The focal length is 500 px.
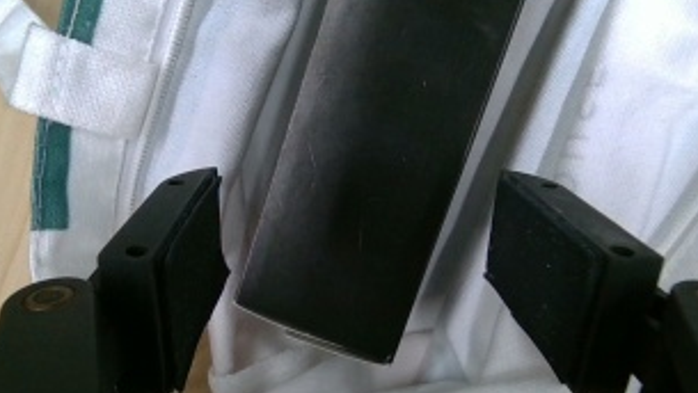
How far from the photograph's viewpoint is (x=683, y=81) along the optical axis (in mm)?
147

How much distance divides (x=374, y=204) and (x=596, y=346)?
0.222 ft

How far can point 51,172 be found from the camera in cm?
13.7

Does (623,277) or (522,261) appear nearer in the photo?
(623,277)

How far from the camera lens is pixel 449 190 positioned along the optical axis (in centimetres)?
13.2

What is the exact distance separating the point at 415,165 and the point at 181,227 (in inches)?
2.65

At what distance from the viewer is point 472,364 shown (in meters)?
0.159

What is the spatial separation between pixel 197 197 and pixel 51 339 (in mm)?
41

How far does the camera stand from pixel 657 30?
0.149m

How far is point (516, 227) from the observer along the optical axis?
10.2 cm

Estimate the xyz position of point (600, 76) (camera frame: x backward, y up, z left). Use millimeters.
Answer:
(-148, 35, -73)

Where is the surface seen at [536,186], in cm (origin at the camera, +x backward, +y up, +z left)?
(-10.2, 0.2, -3.8)

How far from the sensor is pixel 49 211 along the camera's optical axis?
0.447 feet

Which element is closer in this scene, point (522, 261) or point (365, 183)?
point (522, 261)

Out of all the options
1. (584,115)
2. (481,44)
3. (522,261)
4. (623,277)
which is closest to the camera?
(623,277)

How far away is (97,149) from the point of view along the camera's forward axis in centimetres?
14.6

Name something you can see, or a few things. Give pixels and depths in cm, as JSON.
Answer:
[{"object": "box", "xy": [390, 126], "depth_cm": 13.2}]

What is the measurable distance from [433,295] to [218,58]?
0.111 metres
